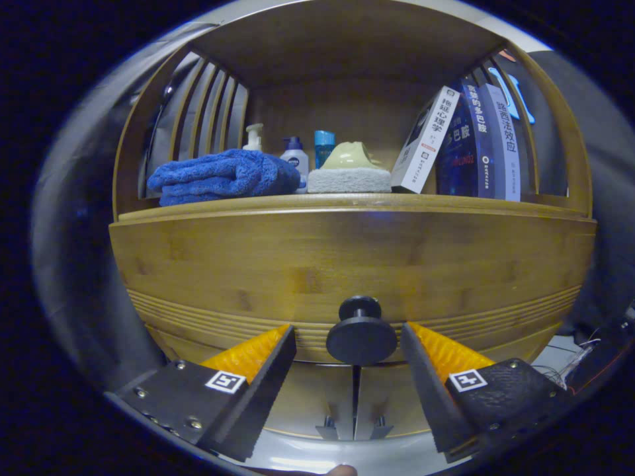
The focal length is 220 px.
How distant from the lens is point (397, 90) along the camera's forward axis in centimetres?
39.4

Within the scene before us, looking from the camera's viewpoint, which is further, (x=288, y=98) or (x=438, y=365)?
(x=288, y=98)

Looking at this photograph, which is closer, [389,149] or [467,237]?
[467,237]

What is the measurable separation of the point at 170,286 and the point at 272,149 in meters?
0.431

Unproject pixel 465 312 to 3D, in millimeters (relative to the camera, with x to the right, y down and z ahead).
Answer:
(110, 65, 127)

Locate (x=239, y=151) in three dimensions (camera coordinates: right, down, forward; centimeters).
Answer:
(-8.6, -10.5, 20.5)

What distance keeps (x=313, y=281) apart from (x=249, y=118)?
1.767 ft

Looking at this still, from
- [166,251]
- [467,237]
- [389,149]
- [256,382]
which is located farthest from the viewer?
[389,149]

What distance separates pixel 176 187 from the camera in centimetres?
20.6

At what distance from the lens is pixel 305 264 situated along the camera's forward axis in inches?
5.27

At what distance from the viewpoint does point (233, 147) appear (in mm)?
431

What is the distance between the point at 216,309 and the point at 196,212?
8.8 cm

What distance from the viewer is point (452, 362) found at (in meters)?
0.075

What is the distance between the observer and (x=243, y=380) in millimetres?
69

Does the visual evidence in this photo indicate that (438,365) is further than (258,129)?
No

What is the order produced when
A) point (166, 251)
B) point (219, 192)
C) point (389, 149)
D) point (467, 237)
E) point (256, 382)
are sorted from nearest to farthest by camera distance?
1. point (256, 382)
2. point (467, 237)
3. point (166, 251)
4. point (219, 192)
5. point (389, 149)

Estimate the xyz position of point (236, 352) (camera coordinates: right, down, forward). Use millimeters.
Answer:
(-49, 73, 101)

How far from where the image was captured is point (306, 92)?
1.409 feet

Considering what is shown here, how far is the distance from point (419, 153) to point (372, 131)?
0.207m

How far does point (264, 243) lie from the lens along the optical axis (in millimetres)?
134

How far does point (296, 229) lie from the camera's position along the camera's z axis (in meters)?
0.129

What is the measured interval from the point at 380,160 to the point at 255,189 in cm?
34.5

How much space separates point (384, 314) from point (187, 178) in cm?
24.3
